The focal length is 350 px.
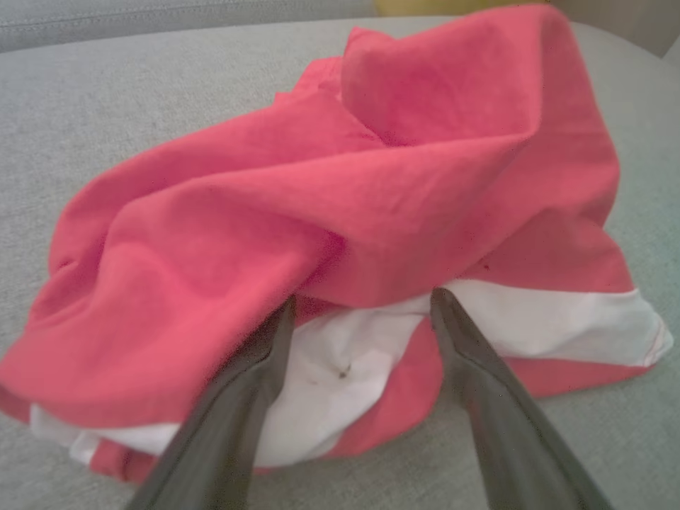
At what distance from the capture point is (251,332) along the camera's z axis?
0.281 feet

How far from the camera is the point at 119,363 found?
82 millimetres

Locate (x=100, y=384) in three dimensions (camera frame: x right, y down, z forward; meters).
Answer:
(-0.054, 0.029, 0.079)

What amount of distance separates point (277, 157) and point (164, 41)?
253 millimetres

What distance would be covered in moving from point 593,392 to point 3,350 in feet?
0.773

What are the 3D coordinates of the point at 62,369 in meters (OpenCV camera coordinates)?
(-0.064, 0.026, 0.080)

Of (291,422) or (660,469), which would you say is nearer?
(291,422)

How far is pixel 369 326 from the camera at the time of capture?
108 millimetres

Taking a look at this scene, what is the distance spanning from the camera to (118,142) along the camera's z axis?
18.9 cm

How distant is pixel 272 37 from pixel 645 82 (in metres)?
0.410

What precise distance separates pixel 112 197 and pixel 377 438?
4.24 inches

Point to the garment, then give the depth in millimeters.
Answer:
(333, 205), 78 millimeters

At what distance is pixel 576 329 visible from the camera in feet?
0.389

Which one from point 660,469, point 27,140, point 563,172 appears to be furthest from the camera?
point 27,140

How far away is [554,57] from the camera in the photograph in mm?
89

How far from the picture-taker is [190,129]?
20.0 cm

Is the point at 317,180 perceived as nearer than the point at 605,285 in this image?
Yes

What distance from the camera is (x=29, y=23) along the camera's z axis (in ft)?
1.206
